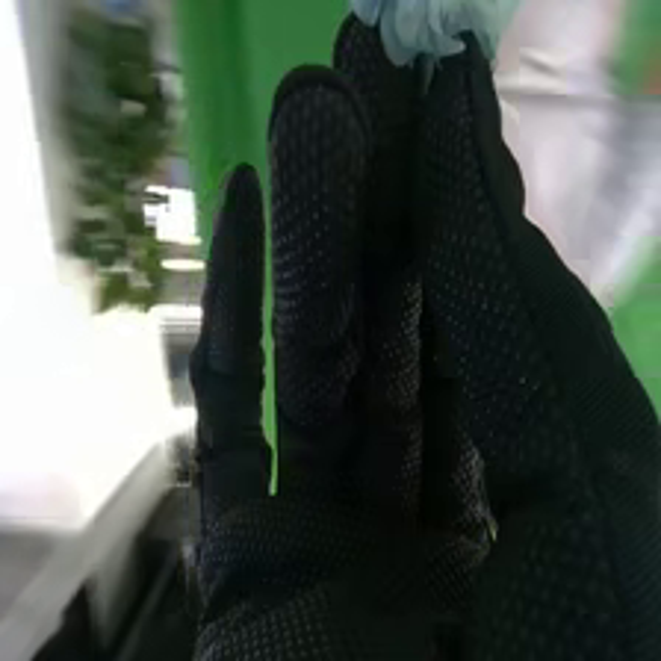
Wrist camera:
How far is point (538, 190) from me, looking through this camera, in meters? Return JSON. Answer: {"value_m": 0.65}
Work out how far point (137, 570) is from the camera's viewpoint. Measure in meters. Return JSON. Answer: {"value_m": 2.64}
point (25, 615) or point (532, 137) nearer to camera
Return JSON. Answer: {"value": "point (532, 137)"}
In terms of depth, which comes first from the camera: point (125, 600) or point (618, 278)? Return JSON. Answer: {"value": "point (618, 278)"}
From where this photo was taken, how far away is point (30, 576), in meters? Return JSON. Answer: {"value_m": 2.31}
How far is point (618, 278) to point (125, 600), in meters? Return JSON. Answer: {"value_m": 3.14}
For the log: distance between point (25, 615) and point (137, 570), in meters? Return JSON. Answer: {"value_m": 0.65}
